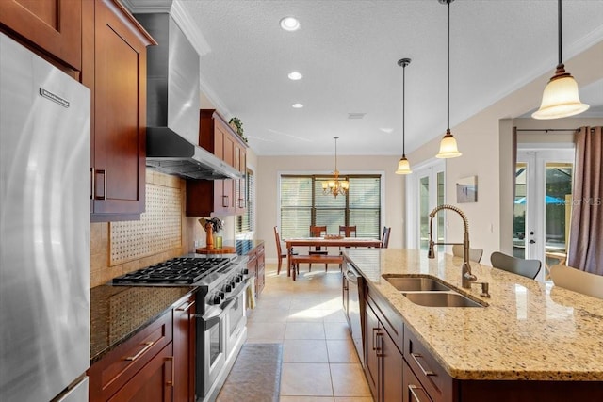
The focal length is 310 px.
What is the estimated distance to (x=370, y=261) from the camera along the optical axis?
2904 millimetres

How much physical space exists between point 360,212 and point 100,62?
6961 mm

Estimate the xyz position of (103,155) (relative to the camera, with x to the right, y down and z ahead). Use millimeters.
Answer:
(-919, -210, 1448)

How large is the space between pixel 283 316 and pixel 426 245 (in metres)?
4.24

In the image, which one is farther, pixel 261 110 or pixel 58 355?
pixel 261 110

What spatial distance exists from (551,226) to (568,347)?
4.24m

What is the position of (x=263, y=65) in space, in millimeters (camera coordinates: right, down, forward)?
(-379, -1346, 3102)

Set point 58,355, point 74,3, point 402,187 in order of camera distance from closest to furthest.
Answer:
1. point 58,355
2. point 74,3
3. point 402,187

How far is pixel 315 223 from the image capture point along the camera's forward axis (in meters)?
7.91

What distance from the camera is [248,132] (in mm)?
5797

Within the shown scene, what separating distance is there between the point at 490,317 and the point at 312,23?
226 centimetres

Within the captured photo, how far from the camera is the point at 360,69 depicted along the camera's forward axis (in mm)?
3188

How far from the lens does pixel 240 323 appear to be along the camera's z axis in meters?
3.00

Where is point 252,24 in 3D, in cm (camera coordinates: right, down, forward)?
(-37, -136, 240)

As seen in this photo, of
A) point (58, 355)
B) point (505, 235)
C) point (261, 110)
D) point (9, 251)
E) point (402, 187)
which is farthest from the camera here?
point (402, 187)

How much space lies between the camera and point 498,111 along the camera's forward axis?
3.84 metres

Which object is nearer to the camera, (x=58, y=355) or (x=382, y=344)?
(x=58, y=355)

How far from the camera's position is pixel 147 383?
4.69 feet

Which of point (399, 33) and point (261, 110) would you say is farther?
point (261, 110)

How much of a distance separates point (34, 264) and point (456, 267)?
2.67 metres

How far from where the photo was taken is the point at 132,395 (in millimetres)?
1299

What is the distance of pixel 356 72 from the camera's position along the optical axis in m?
3.25

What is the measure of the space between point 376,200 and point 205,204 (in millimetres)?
5418
